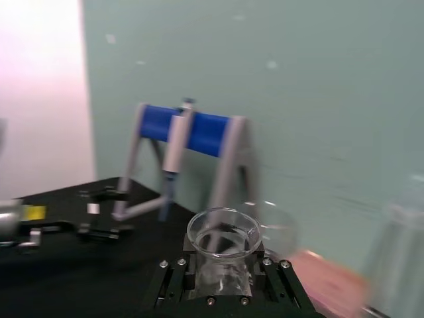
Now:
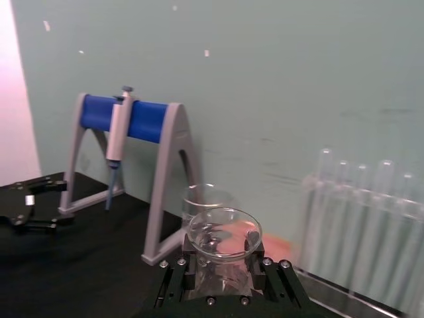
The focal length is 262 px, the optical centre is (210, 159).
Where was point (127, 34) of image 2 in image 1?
[188, 45]
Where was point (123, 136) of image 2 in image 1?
[182, 148]
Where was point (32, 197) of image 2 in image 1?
[94, 205]
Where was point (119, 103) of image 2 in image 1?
[179, 115]
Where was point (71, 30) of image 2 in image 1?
[134, 42]
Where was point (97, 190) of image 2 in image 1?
[148, 198]
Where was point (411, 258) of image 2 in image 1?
out of view
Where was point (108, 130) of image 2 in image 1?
[165, 140]
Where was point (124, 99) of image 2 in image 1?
[184, 110]
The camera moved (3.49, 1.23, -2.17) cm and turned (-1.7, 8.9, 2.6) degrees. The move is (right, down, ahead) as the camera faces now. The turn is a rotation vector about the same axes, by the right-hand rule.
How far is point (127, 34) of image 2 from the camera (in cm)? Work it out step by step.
Match in image 1: (188, 45)
Lens distortion: small
With the camera's turn undone = (188, 45) rotated by (1.7, -8.9, -2.6) degrees = (140, 34)
Disparity in x = 140 - 127 = 13 px
Pixels from centre = 140 - 210 = -70 px
Depth = (focal length * move right - pixels from centre * move ahead) / disparity = (262 * 3.49 - (-70) * (-2.17)) / 13 = (914.38 - 151.9) / 13 = 762.48 / 13 = 58.7 cm
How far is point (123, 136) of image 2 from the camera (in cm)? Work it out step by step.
Match in image 1: (182, 148)
Lens distortion: small
With the camera's turn undone = (182, 148) rotated by (1.7, -8.9, -2.6) degrees = (139, 142)
Disparity in x = 139 - 123 = 16 px
Pixels from centre = 139 - 210 = -71 px
Depth = (focal length * move right - pixels from centre * move ahead) / disparity = (262 * 3.49 - (-71) * (-2.17)) / 16 = (914.38 - 154.07) / 16 = 760.31 / 16 = 47.5 cm
